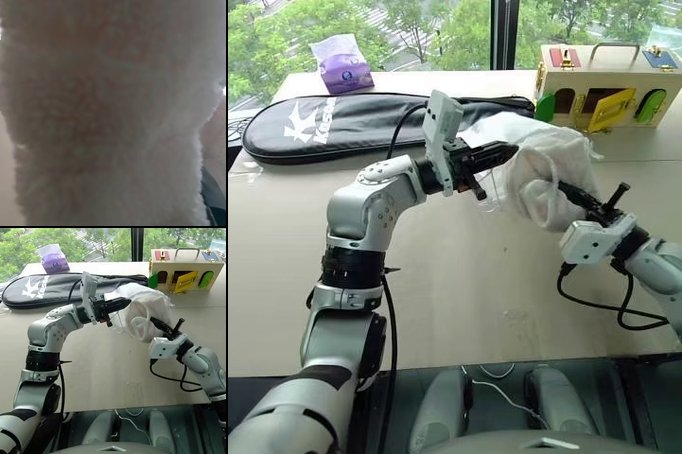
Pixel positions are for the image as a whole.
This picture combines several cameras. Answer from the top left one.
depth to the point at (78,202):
2.0 inches
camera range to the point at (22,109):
1.9 inches
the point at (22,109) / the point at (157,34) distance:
1.2 inches
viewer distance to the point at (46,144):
2.0 inches
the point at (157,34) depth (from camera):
1.9 inches
